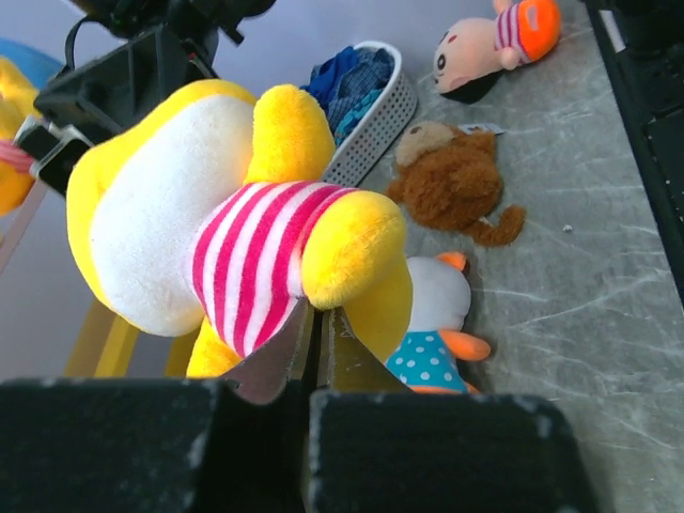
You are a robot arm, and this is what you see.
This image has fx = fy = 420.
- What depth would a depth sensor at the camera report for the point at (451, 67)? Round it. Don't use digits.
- Fifty-seven centimetres.
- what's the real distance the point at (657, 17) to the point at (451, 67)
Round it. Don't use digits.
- Twenty-three centimetres.
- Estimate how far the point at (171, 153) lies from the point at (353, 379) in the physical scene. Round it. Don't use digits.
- Thirteen centimetres.
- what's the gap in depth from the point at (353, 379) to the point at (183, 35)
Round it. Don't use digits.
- Twenty-two centimetres.
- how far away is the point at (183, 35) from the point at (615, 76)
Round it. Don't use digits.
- Forty-six centimetres.
